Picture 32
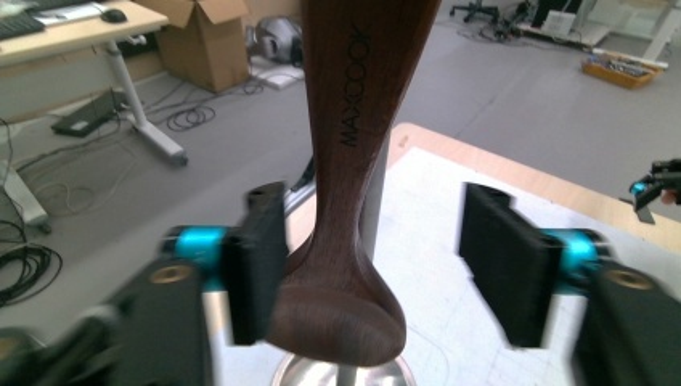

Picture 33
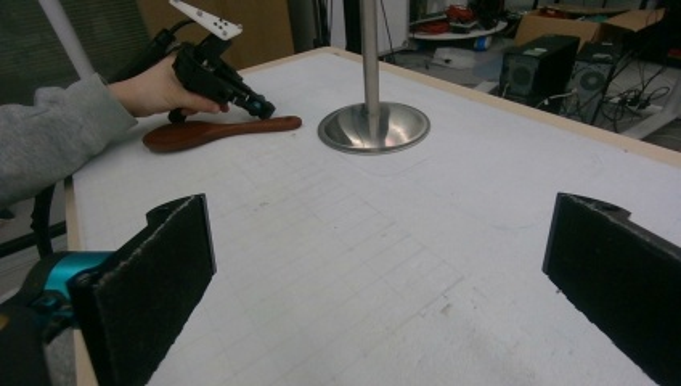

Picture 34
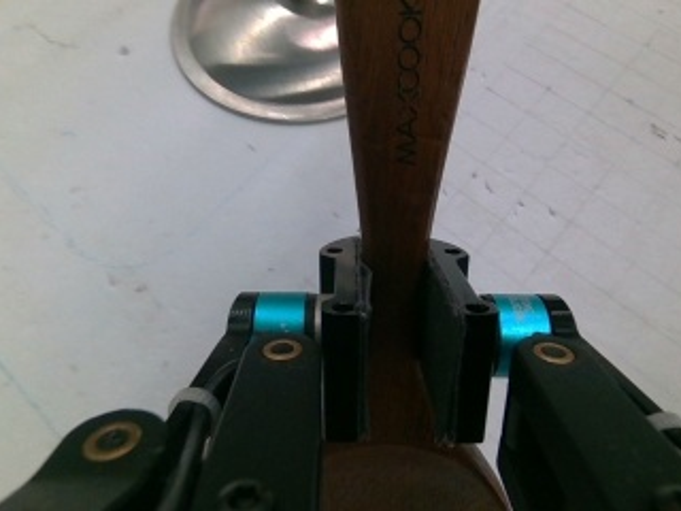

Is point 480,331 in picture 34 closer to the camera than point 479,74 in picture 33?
yes
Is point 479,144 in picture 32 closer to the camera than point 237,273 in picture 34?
no
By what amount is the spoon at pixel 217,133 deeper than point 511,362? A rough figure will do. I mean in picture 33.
approximately 0.3 meters
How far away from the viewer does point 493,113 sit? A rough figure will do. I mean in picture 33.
approximately 0.5 meters
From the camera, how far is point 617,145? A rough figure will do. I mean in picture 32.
approximately 1.9 meters
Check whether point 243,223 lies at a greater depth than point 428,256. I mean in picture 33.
yes
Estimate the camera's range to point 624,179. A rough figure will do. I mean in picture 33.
approximately 0.3 meters
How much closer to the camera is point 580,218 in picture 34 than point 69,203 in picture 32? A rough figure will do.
1.2 meters
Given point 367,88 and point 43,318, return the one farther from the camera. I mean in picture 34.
point 43,318
